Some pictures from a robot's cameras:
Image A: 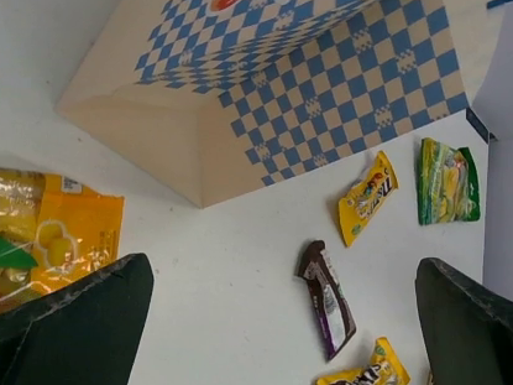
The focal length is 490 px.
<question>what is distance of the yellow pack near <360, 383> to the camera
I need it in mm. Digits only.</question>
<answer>530</answer>
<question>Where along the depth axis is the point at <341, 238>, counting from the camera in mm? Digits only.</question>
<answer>594</answer>
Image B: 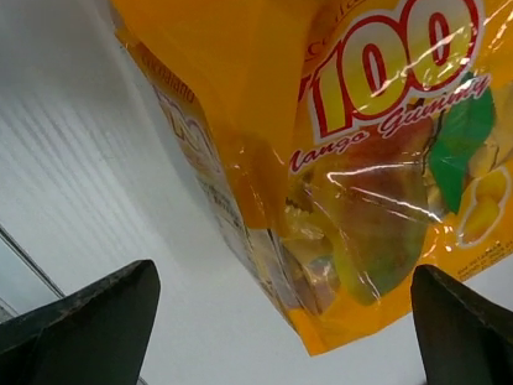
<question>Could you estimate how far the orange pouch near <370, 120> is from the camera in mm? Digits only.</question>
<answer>130</answer>
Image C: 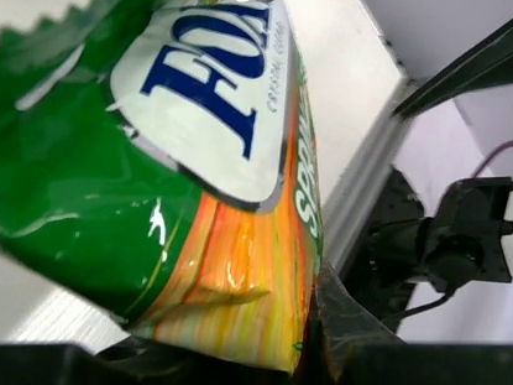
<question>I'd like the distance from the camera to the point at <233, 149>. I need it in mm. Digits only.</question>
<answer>75</answer>
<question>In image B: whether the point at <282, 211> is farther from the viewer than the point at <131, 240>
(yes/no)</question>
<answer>No.</answer>
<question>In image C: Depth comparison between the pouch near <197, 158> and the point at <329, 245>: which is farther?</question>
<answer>point at <329, 245></answer>
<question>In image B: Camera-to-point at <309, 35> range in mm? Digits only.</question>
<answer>128</answer>
